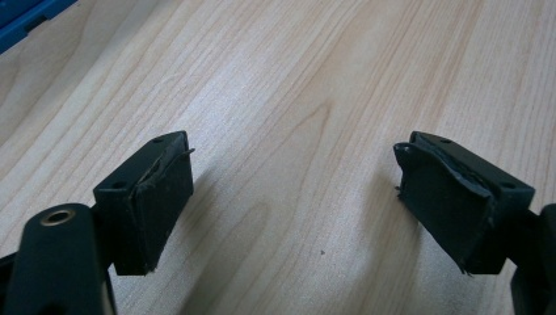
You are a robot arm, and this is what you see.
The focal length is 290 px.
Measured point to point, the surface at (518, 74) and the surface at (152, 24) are 17.2 cm apart.
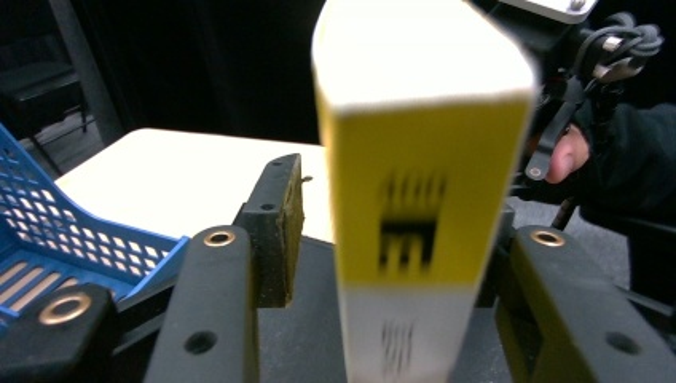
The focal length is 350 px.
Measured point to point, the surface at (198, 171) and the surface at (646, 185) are 50.7 cm apart.
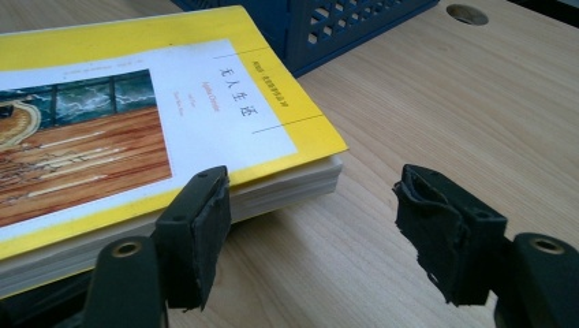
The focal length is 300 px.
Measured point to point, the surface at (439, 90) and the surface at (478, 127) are 4.6 cm apart.
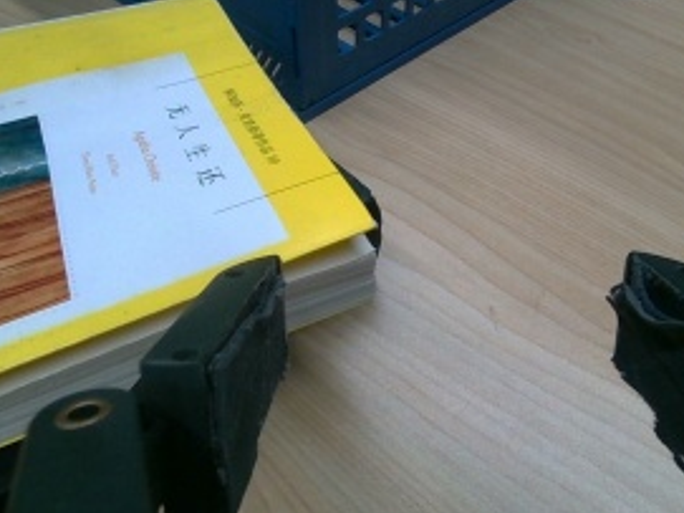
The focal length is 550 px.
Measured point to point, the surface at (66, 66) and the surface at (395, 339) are 13.9 cm apart.
